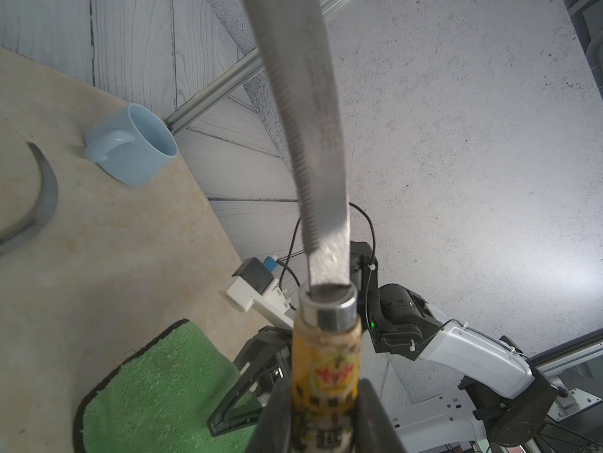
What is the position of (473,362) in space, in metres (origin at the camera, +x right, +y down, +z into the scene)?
(0.225, 0.166, 0.308)

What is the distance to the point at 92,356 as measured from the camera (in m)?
0.277

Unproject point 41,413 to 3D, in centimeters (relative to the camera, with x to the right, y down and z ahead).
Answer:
(-22.4, 15.1, 22.3)

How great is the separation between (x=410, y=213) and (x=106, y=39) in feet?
2.251

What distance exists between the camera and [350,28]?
2.048ft

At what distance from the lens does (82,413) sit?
242 mm

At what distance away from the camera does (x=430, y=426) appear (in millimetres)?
368

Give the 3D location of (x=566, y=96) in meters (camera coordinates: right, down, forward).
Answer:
(0.601, -0.277, 0.552)

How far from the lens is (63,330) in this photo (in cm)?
26.6

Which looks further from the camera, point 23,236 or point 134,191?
point 134,191

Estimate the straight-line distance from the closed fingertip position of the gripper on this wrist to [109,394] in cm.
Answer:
27.4

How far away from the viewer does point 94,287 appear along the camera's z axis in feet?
1.031

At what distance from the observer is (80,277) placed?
306mm

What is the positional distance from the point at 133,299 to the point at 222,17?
52.5 cm

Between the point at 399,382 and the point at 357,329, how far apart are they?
0.818 meters

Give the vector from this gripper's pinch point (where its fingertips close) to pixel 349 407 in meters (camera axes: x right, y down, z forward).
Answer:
(0.008, -0.009, -0.025)

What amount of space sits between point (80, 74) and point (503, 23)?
0.856 meters

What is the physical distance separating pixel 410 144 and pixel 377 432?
0.662 meters

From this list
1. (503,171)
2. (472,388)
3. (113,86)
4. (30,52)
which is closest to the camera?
(472,388)

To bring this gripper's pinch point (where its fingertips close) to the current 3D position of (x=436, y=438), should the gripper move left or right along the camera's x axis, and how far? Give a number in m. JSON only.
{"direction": "right", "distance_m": 0.204}

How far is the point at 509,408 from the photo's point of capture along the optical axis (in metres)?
0.326

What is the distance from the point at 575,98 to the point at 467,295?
0.485 meters

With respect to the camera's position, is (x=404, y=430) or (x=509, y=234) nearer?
(x=404, y=430)

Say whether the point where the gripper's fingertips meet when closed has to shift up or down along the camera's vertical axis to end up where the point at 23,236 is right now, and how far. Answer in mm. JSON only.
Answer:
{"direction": "up", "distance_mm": 45}

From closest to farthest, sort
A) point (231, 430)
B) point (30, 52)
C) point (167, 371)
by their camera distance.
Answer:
1. point (231, 430)
2. point (167, 371)
3. point (30, 52)

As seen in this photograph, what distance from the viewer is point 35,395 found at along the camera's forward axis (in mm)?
226

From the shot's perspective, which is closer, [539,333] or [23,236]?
[23,236]
